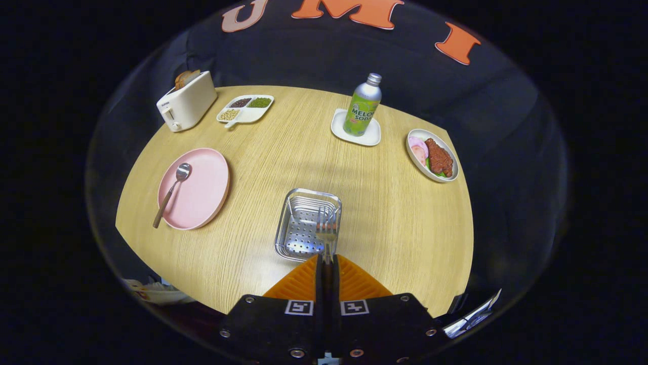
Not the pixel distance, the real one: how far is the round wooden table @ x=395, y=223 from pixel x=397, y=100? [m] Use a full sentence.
The 3D distance between the round wooden table @ x=395, y=223 and pixel x=397, y=100 comes to 0.590 m.
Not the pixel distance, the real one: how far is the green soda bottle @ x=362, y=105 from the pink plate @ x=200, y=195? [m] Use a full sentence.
The 3D distance between the green soda bottle @ x=362, y=105 and the pink plate @ x=200, y=195 comes to 0.413 m.
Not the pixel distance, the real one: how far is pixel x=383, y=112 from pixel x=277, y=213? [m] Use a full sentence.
The 3D distance between pixel x=383, y=112 and pixel x=277, y=213 comes to 0.509 m.
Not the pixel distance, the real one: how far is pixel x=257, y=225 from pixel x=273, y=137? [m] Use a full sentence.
The 3D distance between pixel x=257, y=225 and pixel x=273, y=137 comes to 0.247 m.
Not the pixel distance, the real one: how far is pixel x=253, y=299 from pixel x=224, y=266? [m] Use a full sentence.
The 3D distance between pixel x=253, y=299 and pixel x=224, y=266 comes to 0.249 m.
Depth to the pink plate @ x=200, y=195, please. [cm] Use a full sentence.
The pink plate @ x=200, y=195 sits 27.8 cm from the camera.
